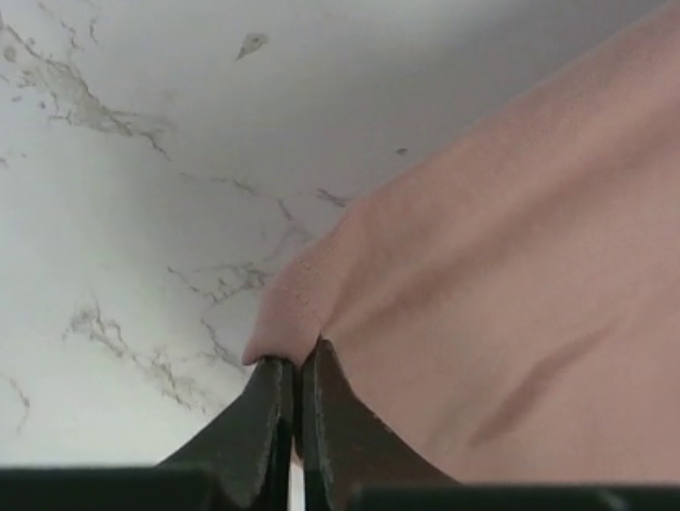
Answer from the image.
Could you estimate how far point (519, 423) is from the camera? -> 233 millimeters.
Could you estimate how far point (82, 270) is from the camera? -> 220 millimeters.
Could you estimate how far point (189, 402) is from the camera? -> 236 millimeters.
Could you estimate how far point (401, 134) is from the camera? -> 226 millimeters.
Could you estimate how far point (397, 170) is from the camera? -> 228 millimeters.
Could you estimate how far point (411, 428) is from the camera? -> 227 millimeters.
